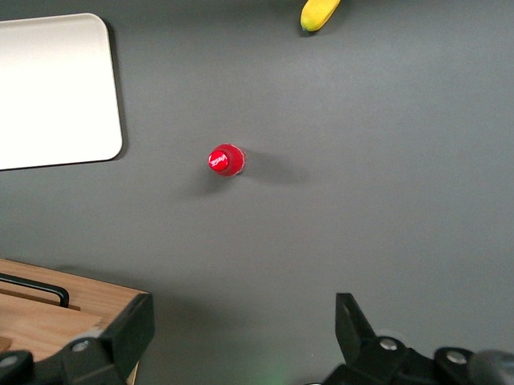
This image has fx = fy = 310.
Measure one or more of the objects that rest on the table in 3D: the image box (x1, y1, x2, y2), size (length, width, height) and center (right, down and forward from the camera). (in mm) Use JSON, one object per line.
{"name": "red bottle", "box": [208, 144, 247, 176], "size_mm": [47, 46, 168], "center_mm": [-43, -54, 513]}

